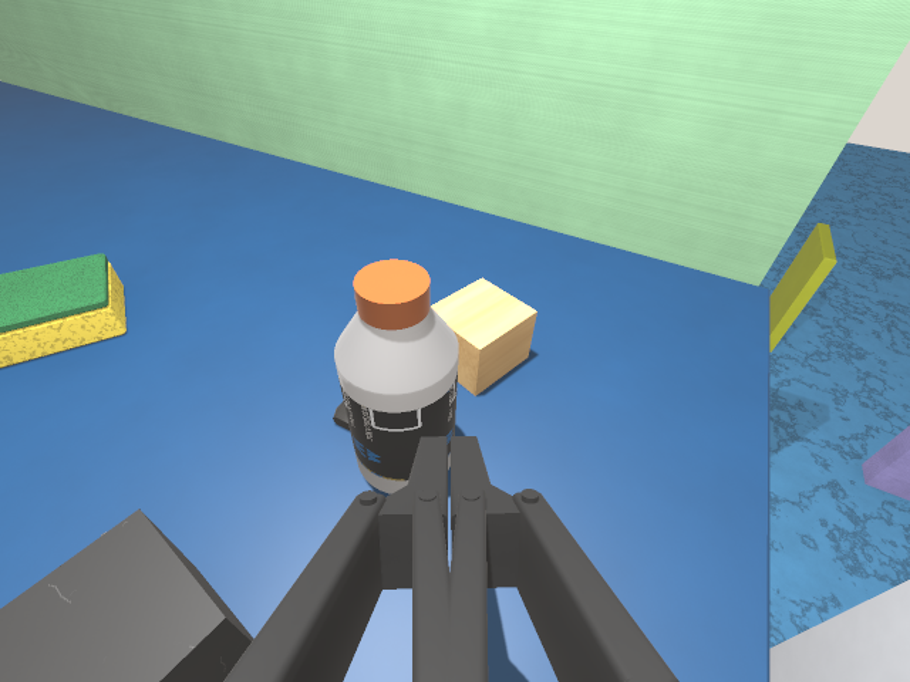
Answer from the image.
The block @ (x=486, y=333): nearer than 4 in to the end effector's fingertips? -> no
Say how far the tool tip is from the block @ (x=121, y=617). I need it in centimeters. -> 11.4 cm
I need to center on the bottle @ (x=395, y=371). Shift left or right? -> left
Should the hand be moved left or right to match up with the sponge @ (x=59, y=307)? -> left
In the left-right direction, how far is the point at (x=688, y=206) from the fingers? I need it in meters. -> right by 0.248 m
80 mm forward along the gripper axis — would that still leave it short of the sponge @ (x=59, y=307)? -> yes
